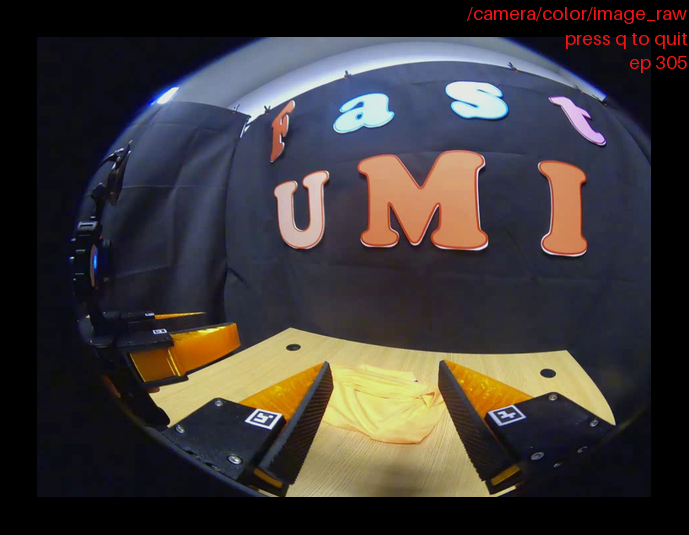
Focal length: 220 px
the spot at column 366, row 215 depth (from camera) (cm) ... 58.1
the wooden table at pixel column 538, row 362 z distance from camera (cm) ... 34.5
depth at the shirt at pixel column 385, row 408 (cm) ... 32.0
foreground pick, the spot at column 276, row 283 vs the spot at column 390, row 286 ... spot at column 390, row 286
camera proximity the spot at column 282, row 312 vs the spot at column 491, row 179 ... spot at column 491, row 179
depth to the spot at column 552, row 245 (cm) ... 33.2
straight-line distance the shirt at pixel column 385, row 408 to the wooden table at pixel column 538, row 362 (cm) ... 46.0
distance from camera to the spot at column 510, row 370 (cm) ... 36.0
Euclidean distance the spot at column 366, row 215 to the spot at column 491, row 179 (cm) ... 35.8
